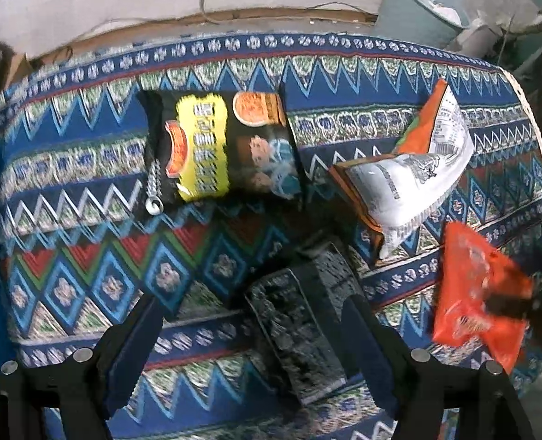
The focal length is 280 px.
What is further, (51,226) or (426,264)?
(426,264)

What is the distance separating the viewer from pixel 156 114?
152mm

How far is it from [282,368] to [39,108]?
25.1 centimetres

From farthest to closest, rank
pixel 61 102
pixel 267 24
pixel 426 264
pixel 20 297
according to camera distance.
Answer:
pixel 267 24 → pixel 426 264 → pixel 61 102 → pixel 20 297

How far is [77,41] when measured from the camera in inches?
21.68

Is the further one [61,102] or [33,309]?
[61,102]

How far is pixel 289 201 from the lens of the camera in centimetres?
17.5

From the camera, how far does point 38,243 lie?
5.34 inches

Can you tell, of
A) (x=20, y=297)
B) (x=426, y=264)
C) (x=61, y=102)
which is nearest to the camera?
(x=20, y=297)

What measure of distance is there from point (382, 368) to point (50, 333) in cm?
18.0

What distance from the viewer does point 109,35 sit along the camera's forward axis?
0.58 m

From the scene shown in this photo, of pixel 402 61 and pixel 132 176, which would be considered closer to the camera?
pixel 132 176

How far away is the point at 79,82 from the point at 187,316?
0.19m

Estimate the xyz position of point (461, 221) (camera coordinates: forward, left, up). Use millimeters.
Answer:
(219, -177, -1)

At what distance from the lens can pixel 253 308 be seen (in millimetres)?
146

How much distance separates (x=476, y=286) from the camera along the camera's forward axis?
18.2 cm

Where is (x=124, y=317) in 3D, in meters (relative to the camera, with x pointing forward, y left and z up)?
(0.148, 0.088, -0.060)

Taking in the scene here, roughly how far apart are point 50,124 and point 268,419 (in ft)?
0.85

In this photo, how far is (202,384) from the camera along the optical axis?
151mm

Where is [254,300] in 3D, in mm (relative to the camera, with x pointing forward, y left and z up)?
(148, 8, -43)

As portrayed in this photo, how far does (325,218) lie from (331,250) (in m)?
0.04

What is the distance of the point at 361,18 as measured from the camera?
730 mm

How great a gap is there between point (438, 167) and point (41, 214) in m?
0.26
